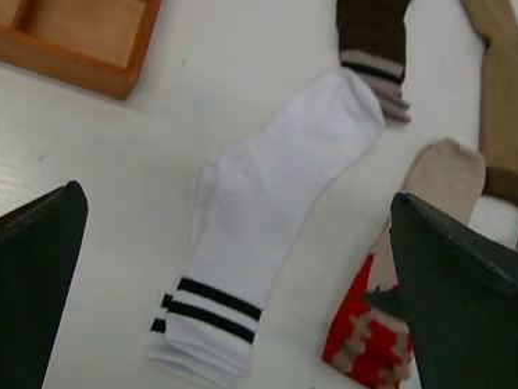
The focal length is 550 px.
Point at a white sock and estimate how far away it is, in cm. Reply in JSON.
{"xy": [254, 196], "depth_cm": 45.0}
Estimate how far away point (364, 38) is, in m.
0.530
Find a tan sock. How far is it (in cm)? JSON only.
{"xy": [514, 57], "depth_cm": 61.5}
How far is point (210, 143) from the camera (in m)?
0.448
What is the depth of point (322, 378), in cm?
44.2
